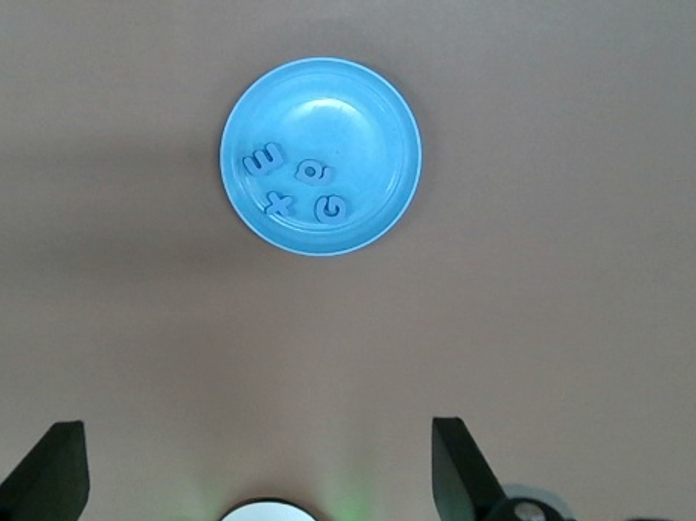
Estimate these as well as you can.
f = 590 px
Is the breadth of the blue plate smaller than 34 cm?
yes

